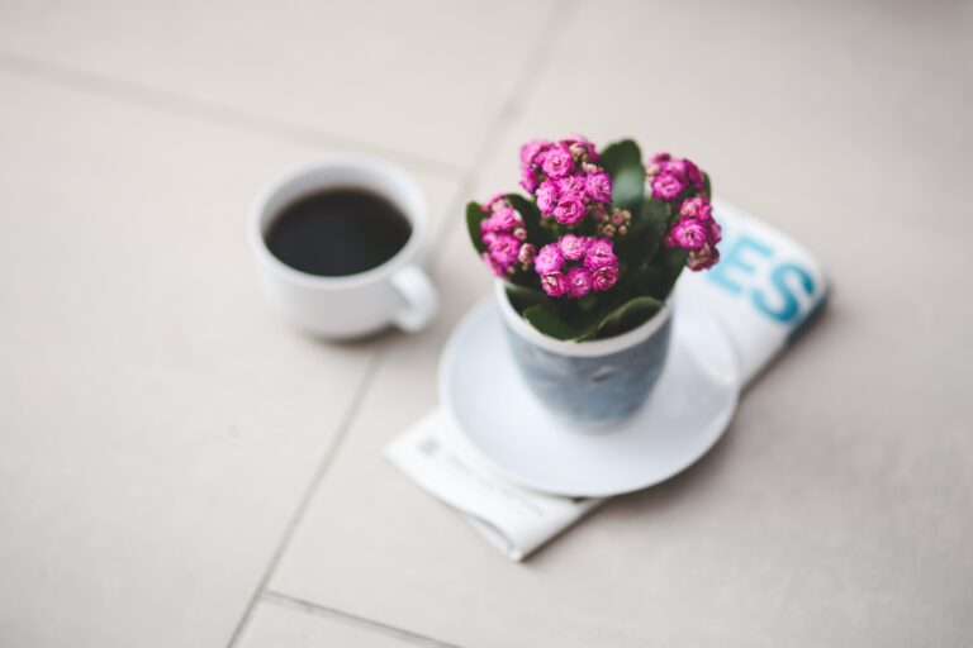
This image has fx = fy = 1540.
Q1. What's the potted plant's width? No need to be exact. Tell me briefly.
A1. 0.13 metres, roughly.

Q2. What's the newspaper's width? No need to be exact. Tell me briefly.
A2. 0.12 metres, roughly.

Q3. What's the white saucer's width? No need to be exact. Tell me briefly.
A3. 0.15 metres, roughly.

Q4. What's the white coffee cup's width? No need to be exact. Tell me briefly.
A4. 0.09 metres, roughly.

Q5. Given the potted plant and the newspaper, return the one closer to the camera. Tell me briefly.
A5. The potted plant, I think.

